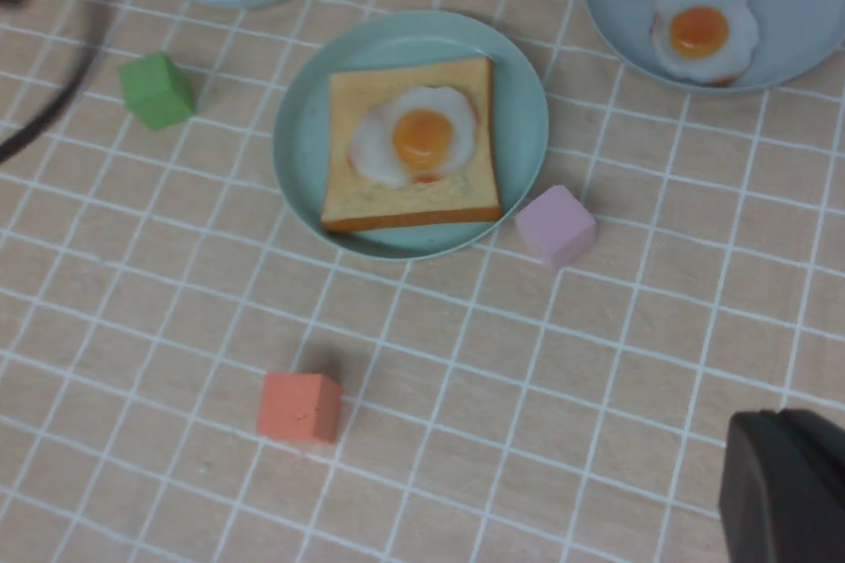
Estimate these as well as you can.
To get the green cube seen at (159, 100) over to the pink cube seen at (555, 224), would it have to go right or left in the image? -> right
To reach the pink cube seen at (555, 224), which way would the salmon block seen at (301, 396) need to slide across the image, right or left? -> right
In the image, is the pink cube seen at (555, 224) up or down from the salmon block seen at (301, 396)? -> up
